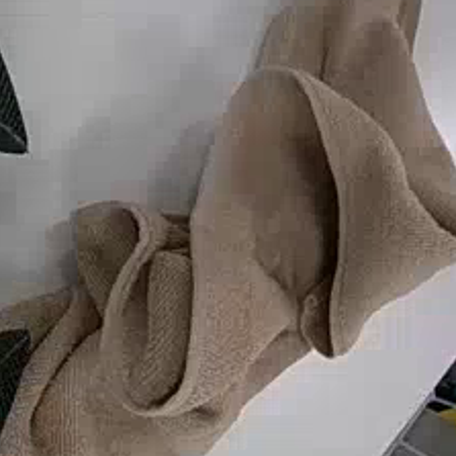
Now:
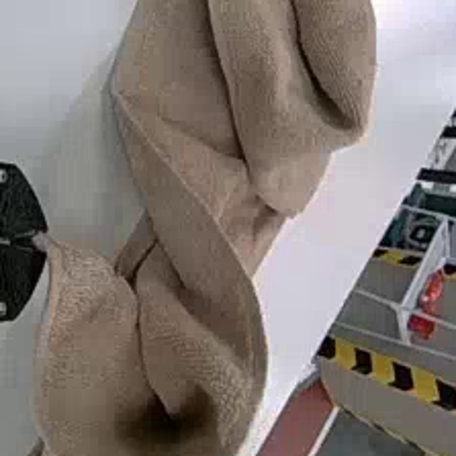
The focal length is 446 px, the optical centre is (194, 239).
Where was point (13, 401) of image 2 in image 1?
out of view
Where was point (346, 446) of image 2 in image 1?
out of view
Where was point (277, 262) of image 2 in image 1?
[293, 409]
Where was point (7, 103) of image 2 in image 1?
[26, 210]
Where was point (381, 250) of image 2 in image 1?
[442, 404]
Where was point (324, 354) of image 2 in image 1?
out of view
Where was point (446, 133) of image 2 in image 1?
out of view
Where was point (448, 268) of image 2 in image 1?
out of view
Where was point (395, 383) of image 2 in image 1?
out of view
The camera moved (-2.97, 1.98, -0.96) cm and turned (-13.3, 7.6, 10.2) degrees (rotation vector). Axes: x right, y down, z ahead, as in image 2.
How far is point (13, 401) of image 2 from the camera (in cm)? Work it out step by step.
In image 1: out of view, so can't triangulate
Estimated depth ≈ 25.2 cm
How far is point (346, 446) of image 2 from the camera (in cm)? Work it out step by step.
In image 1: out of view, so can't triangulate
Estimated depth ≈ 331.6 cm
